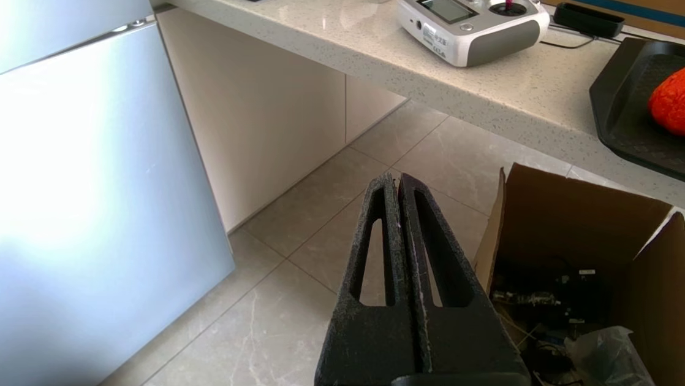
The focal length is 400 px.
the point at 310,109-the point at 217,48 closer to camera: the point at 217,48
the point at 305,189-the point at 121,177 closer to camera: the point at 121,177
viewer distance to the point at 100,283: 882 mm
